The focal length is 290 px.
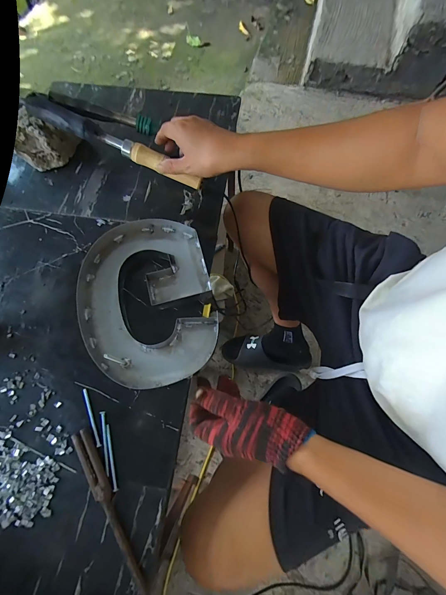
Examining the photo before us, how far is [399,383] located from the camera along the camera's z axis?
0.355m

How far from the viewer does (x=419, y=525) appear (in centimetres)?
26.8

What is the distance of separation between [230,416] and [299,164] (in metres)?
0.337

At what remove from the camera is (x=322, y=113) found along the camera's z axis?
1.417 meters

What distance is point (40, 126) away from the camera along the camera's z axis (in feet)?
1.564

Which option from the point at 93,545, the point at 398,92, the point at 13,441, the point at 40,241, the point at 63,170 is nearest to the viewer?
the point at 93,545

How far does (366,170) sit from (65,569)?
59.6 cm

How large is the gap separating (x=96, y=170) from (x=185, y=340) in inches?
14.01

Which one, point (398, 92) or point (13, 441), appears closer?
point (13, 441)

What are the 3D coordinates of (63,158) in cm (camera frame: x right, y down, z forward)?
(-28.7, -24.9, 51.5)

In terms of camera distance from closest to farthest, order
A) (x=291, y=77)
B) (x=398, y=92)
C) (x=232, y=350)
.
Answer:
1. (x=232, y=350)
2. (x=398, y=92)
3. (x=291, y=77)

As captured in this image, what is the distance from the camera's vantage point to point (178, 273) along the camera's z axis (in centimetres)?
45.1

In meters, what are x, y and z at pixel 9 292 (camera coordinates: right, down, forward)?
(-0.331, -0.007, 0.442)

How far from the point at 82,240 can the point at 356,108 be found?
1.580 meters

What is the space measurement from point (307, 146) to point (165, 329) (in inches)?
12.56

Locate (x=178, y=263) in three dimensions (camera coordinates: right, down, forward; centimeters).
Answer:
(-7.1, -5.5, 45.6)

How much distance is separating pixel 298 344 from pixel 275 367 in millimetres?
119

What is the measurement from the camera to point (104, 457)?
35.8 centimetres

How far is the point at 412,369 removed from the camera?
13.15 inches

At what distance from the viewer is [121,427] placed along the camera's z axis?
374 millimetres

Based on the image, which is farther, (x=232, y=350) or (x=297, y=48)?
(x=297, y=48)

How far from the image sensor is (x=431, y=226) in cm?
114.7

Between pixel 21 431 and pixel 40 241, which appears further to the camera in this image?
pixel 40 241
